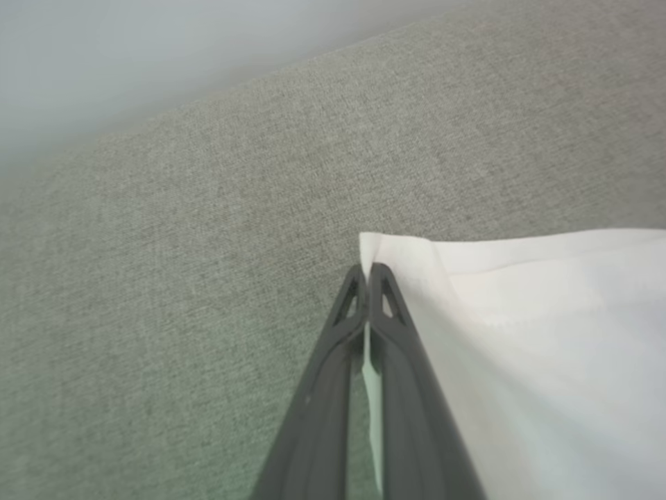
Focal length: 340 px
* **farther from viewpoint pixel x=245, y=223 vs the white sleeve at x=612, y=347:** pixel x=245, y=223
